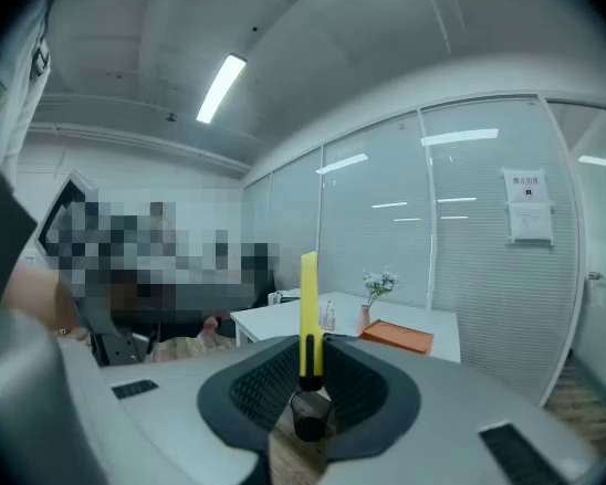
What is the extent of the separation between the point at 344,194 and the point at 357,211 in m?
0.248

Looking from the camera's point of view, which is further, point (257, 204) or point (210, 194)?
point (210, 194)

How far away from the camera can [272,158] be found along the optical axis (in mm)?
2811

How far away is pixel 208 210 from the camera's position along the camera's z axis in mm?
3435

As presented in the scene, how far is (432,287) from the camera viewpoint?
98.0 cm

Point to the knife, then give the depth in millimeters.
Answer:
(310, 313), 112 millimeters

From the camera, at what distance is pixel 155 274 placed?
0.096 metres

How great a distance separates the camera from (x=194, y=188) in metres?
3.250

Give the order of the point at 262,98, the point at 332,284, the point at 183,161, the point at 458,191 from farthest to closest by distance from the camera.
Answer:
the point at 183,161, the point at 262,98, the point at 332,284, the point at 458,191

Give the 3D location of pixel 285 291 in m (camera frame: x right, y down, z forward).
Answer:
(-0.212, 0.593, 1.973)

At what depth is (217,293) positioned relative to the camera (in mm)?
124

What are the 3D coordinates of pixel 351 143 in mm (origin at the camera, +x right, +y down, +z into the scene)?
(508, -1079, 1615)

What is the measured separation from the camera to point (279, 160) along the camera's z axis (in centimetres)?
264.9

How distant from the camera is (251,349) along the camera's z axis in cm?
7.3

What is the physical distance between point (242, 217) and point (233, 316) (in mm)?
3043

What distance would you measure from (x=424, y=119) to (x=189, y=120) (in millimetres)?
3681

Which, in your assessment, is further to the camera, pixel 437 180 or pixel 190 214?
pixel 190 214

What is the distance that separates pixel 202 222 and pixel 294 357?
13.002 feet
